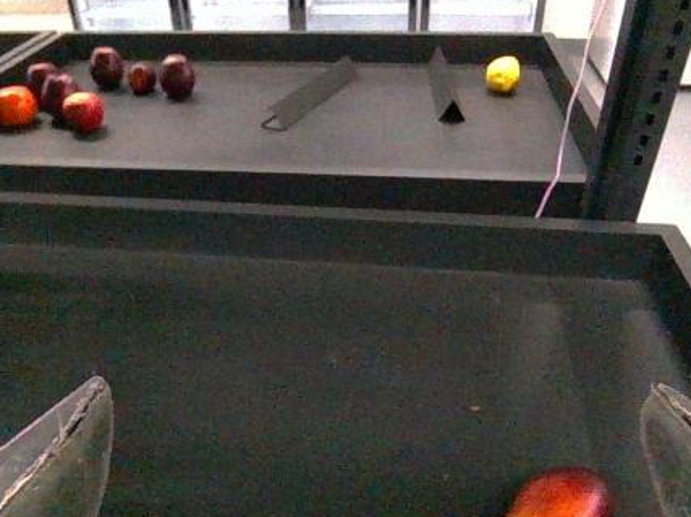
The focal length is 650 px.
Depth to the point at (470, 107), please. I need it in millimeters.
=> 1246 millimeters
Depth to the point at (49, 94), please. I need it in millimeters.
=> 1251 millimeters
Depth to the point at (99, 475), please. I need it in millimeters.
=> 91 millimeters
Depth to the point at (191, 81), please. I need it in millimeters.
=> 1326 millimeters
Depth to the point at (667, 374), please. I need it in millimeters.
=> 671 millimeters
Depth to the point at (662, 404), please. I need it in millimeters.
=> 97 millimeters
